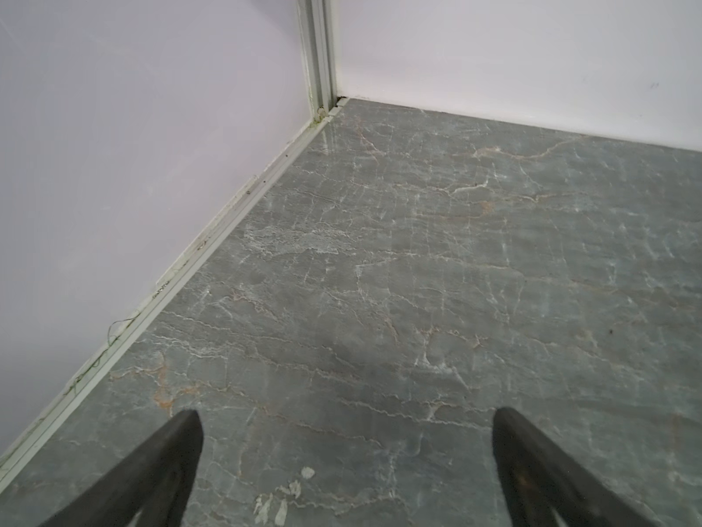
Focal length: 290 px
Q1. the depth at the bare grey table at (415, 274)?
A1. 24.8 cm

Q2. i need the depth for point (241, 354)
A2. 21.5 cm

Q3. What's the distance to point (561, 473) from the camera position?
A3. 7.0 cm

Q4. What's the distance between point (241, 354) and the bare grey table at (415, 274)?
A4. 14.8 cm

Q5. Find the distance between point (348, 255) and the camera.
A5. 26.4 cm

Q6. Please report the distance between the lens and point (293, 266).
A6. 26.0 cm

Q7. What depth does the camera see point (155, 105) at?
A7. 25.8 cm

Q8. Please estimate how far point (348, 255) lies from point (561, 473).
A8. 20.7 cm

